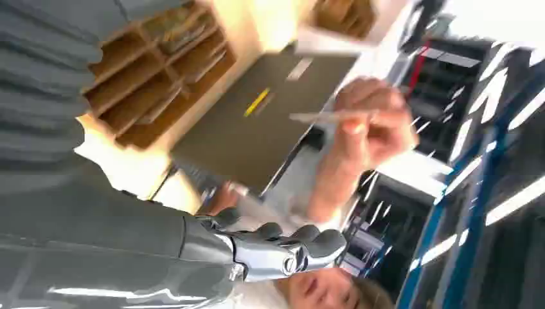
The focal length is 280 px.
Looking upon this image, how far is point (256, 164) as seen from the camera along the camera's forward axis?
0.44 metres

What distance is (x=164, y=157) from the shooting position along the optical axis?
56.7 cm

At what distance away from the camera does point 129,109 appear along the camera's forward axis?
1.099 feet

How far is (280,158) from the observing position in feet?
1.40

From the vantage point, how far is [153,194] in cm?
58.4

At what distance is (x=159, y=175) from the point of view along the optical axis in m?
0.58

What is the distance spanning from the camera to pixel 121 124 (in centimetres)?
32.7

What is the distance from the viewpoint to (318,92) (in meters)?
0.49
